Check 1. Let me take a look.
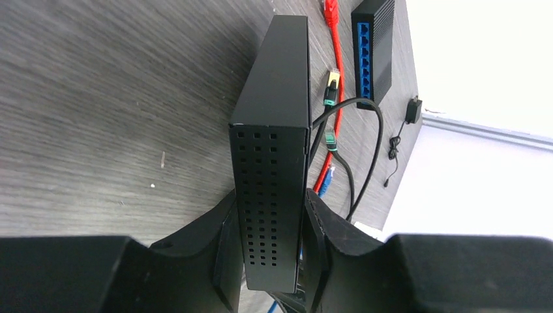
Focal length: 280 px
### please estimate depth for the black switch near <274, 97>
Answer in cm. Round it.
approximately 10 centimetres

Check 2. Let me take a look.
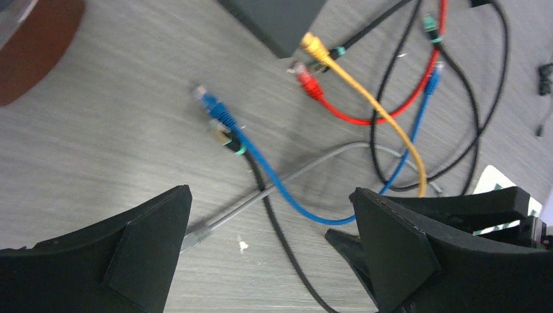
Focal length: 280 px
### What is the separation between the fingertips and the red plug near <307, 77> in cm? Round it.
approximately 17 centimetres

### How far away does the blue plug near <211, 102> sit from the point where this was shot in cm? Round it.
approximately 24 centimetres

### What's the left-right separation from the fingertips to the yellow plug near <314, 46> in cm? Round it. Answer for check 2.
right 4 centimetres

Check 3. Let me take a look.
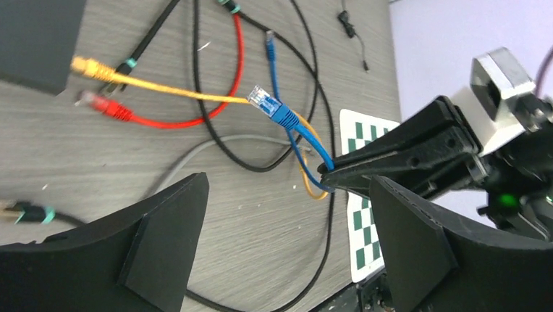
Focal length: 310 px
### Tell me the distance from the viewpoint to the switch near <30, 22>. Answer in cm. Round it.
approximately 23 centimetres

